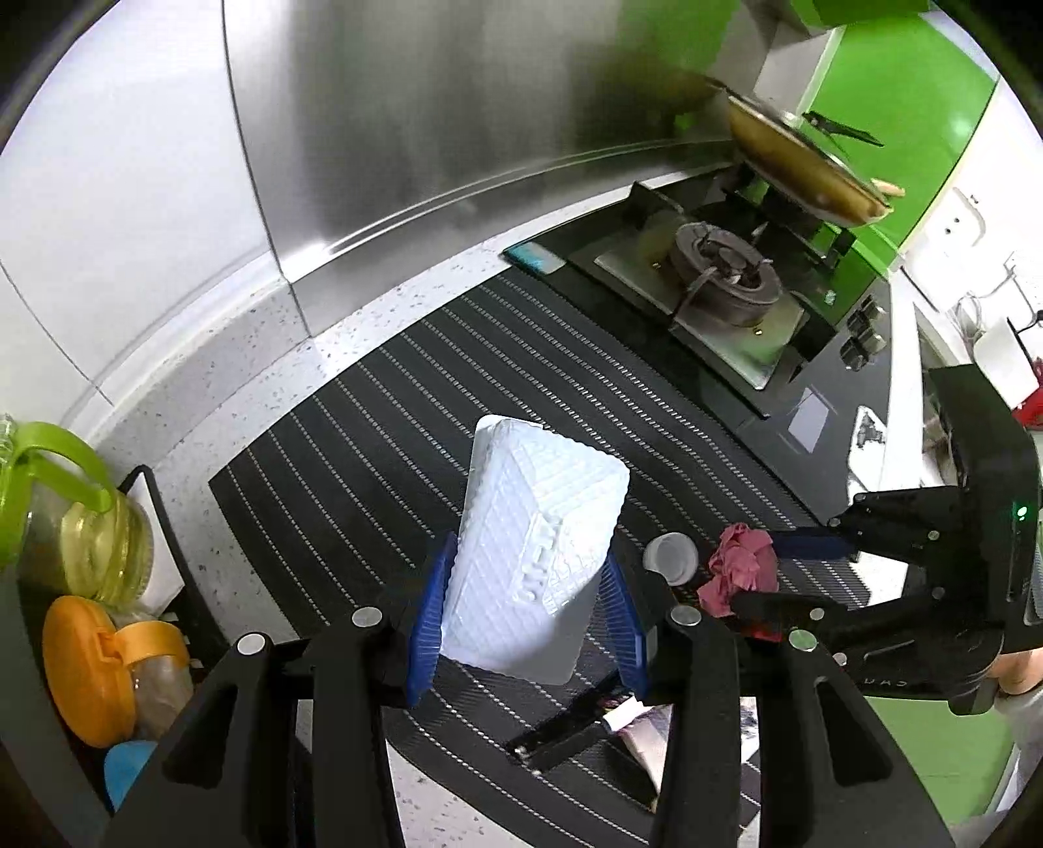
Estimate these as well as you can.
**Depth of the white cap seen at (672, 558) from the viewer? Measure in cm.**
It's 21.6 centimetres away.

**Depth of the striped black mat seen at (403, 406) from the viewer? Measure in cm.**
It's 25.4 centimetres away.

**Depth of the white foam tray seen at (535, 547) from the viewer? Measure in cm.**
It's 9.7 centimetres away.

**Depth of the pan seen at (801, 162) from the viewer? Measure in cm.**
It's 33.6 centimetres away.

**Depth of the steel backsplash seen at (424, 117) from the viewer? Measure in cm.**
It's 20.5 centimetres away.

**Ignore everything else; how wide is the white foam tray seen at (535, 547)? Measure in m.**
Around 0.038 metres, I'd say.

